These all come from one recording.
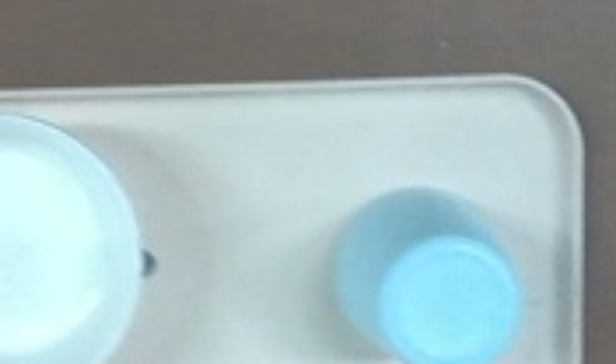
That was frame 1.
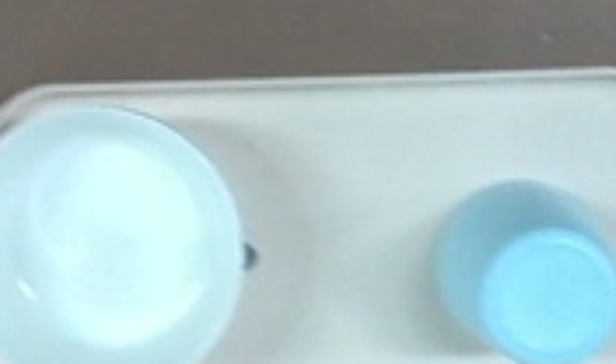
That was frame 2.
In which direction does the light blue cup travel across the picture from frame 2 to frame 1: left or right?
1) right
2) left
2
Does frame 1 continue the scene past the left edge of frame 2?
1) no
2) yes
1
